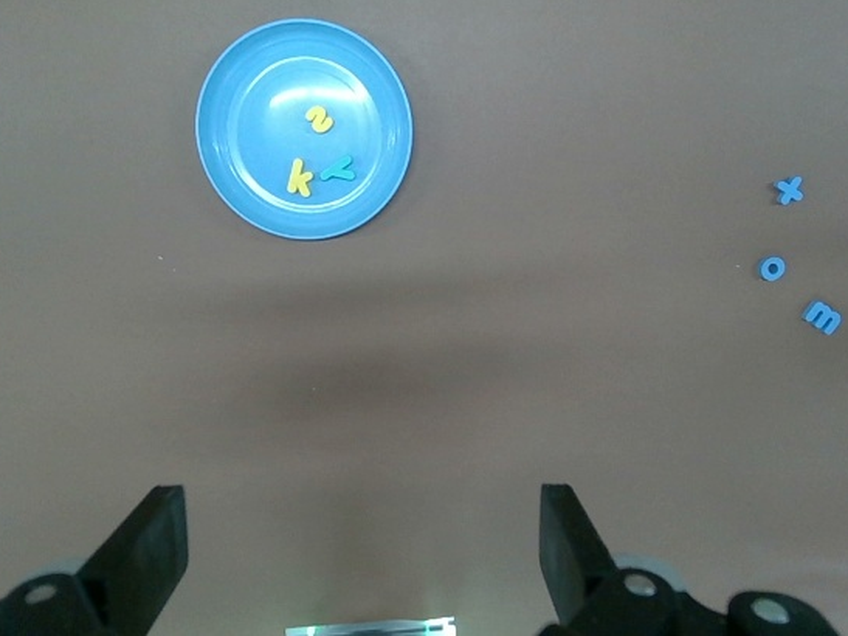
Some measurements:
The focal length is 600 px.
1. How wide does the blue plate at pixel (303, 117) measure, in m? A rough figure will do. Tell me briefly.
I'd put it at 0.20 m.
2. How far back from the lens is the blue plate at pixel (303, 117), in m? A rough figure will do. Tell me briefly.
Looks like 0.56 m.
